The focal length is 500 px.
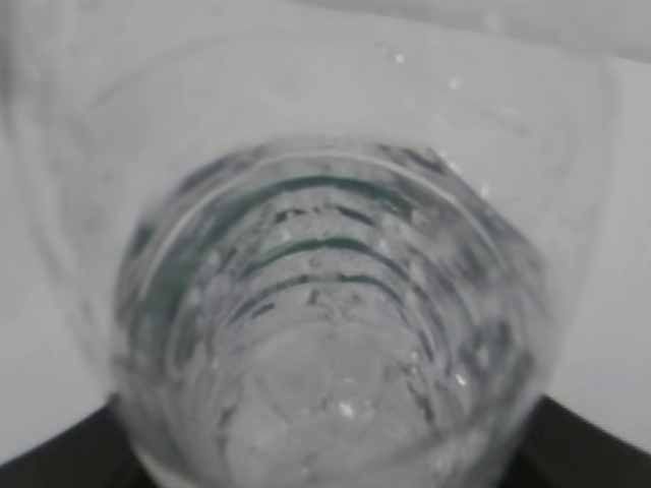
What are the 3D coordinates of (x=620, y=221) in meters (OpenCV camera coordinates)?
(0.146, -0.002, 0.251)

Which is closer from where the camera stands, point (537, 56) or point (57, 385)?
point (57, 385)

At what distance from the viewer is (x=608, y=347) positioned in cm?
20.1

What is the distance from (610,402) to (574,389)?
0.013 meters

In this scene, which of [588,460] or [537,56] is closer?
[588,460]

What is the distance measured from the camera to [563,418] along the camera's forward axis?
7.5 centimetres

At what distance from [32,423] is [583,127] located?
324 mm

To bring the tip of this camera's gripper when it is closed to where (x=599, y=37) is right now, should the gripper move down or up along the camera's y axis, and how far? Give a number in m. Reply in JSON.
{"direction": "up", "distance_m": 0.171}

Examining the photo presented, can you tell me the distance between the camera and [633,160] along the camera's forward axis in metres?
0.285

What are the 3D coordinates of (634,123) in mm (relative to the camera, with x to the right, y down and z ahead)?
(190, -63, 312)

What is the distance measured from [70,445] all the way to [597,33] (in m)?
0.439

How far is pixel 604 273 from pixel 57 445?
0.745 ft

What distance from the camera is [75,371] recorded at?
0.657 ft

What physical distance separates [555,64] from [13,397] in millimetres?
387

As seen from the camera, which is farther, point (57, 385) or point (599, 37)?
point (599, 37)

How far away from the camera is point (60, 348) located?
8.20 inches

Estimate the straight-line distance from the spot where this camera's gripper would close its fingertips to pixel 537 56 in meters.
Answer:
0.343

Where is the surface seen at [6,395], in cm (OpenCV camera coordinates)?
(-12.4, 6.6, 19.3)

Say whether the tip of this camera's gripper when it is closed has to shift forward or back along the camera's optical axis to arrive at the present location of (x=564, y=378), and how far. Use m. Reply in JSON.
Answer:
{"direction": "forward", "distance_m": 0.071}

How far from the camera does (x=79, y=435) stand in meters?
0.071

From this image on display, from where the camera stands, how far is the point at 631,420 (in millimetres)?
179

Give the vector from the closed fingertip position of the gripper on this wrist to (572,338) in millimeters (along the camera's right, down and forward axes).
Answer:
(100, 20, 83)

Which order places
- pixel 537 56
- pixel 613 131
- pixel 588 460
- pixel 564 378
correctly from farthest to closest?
pixel 537 56 → pixel 613 131 → pixel 564 378 → pixel 588 460

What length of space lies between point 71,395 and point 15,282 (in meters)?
0.074

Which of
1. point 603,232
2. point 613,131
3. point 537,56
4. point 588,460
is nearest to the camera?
point 588,460

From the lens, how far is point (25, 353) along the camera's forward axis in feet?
0.679

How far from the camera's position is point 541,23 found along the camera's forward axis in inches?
15.84
